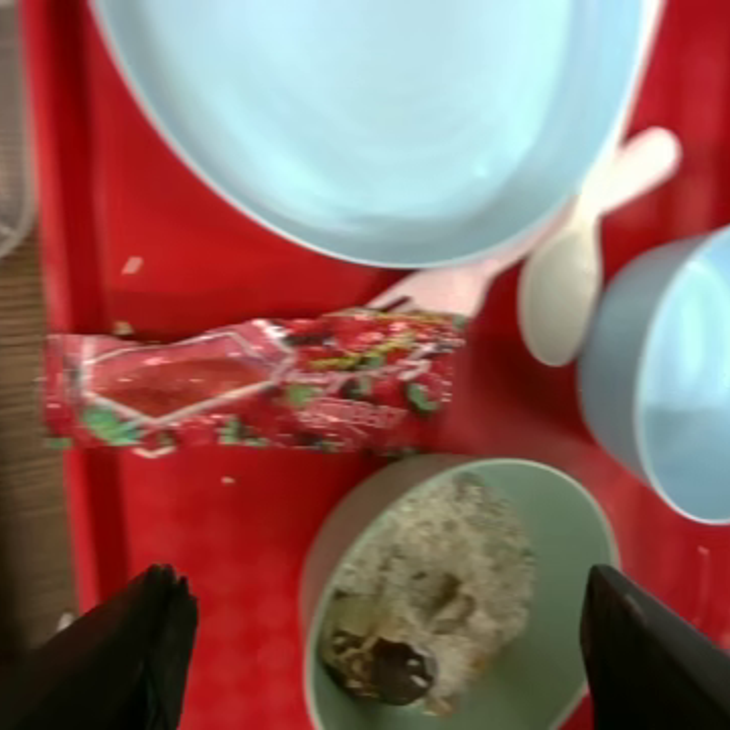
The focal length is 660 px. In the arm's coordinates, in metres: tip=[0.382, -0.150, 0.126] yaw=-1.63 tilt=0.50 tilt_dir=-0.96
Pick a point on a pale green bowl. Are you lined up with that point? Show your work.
Pale green bowl: pixel (524, 698)
Where the gripper would land: (231, 417)
Gap right in the picture ≈ 0.103 m
Gap up in the picture ≈ -0.115 m
Picture right, in the arm's axes = (cos(yaw), sin(yaw)) = (cos(-1.63), sin(-1.63)) = (-0.059, -0.998)
Picture up, in the arm's axes = (-sin(yaw), cos(yaw)) = (0.998, -0.059)
Move = gap right · picture right + gap up · picture up = 0.103 · (-0.059, -0.998) + (-0.115) · (0.998, -0.059) = (-0.121, -0.096) m
Target = tip + move = (0.382, -0.150) + (-0.121, -0.096) = (0.261, -0.246) m
Distance to move = √((-0.121)² + (-0.096)²) = 0.154 m
Lined up (within 0.02 m)? 0.154 ≥ 0.02, so no
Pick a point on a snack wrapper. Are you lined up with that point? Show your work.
Snack wrapper: pixel (327, 384)
Where the gripper would land: (231, 417)
Gap right in the picture ≈ 0.033 m
Gap up in the picture ≈ 0.007 m
Picture right, in the arm's axes = (cos(yaw), sin(yaw)) = (cos(-1.63), sin(-1.63)) = (-0.059, -0.998)
Picture up, in the arm's axes = (-sin(yaw), cos(yaw)) = (0.998, -0.059)
Move = gap right · picture right + gap up · picture up = 0.033 · (-0.059, -0.998) + 0.007 · (0.998, -0.059) = (0.005, -0.033) m
Target = tip + move = (0.382, -0.150) + (0.005, -0.033) = (0.387, -0.183) m
Distance to move = √(0.005² + (-0.033)²) = 0.033 m
Lined up (within 0.02 m)? 0.033 ≥ 0.02, so no
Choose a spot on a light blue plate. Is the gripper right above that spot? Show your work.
Light blue plate: pixel (394, 122)
Where the gripper would land: (231, 417)
Gap right in the picture ≈ 0.059 m
Gap up in the picture ≈ 0.095 m
Picture right, in the arm's axes = (cos(yaw), sin(yaw)) = (cos(-1.63), sin(-1.63)) = (-0.059, -0.998)
Picture up, in the arm's axes = (-sin(yaw), cos(yaw)) = (0.998, -0.059)
Move = gap right · picture right + gap up · picture up = 0.059 · (-0.059, -0.998) + 0.095 · (0.998, -0.059) = (0.091, -0.064) m
Target = tip + move = (0.382, -0.150) + (0.091, -0.064) = (0.473, -0.214) m
Distance to move = √(0.091² + (-0.064)²) = 0.111 m
Lined up (within 0.02 m)? 0.111 ≥ 0.02, so no
